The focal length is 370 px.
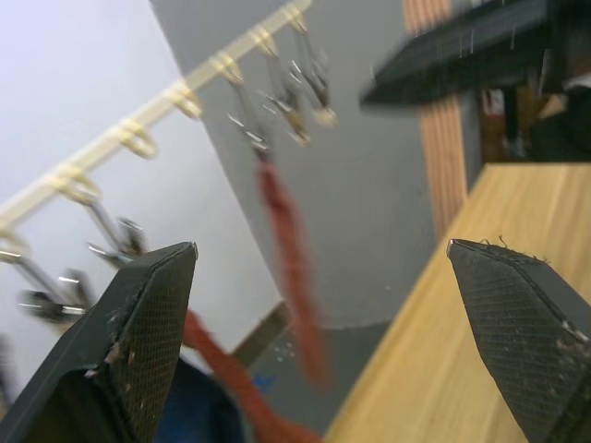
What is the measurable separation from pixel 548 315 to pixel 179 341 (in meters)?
0.078

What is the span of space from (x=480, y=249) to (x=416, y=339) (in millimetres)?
263

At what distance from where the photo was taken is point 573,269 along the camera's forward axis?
32.4 centimetres

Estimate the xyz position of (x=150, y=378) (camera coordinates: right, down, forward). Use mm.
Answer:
(-26, 31, 69)

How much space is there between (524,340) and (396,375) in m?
0.255

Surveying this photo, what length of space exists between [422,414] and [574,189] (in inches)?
12.91

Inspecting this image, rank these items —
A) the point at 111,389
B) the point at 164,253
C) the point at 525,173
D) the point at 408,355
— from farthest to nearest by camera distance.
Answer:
the point at 525,173
the point at 408,355
the point at 164,253
the point at 111,389

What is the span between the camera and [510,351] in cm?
7.7

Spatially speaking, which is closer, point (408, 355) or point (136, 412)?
point (136, 412)

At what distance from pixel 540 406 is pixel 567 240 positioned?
1.199 feet

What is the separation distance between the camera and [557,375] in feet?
0.206

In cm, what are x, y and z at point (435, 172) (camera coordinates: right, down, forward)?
(19.5, -6.2, 47.8)

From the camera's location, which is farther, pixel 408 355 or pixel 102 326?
pixel 408 355

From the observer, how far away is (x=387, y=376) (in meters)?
0.301

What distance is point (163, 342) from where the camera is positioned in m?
0.076

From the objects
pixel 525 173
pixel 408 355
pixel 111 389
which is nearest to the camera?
pixel 111 389

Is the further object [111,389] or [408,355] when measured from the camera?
[408,355]

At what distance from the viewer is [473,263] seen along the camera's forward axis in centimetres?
9.2

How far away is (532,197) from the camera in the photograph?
0.424 metres

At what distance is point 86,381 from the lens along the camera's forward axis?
5.6 centimetres

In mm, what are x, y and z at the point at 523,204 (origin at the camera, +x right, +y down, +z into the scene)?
(276, -16, 418)

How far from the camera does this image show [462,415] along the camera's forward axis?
0.831 ft

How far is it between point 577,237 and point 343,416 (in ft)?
0.946
